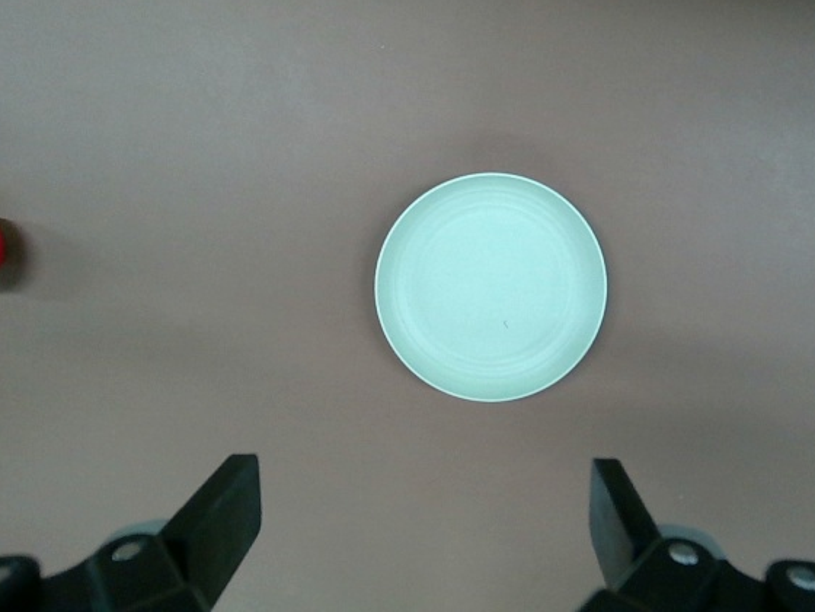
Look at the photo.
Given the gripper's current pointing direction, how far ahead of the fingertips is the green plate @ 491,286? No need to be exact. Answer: about 40 centimetres
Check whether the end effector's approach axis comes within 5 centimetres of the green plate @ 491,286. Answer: yes
